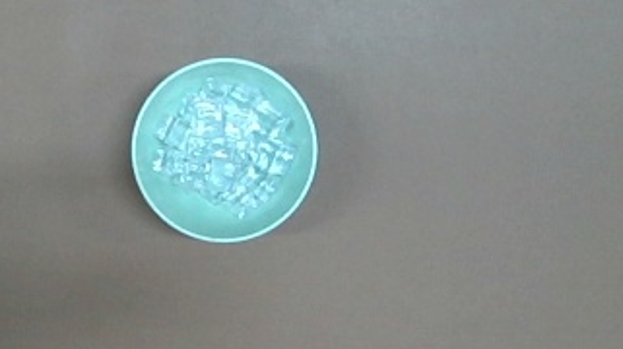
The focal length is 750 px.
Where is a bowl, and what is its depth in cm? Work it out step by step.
Position in the image: (187, 210)
Opposite edges: (131, 150), (317, 150)
Span in the image = 317 − 131 = 186 px
Real span ≈ 13.6 cm
Distance = focal length × real span ÷ span in the image = 750 × 13.6 ÷ 186 = 54.8 cm
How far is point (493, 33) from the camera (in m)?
0.579
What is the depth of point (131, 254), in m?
0.609
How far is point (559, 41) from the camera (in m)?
0.578
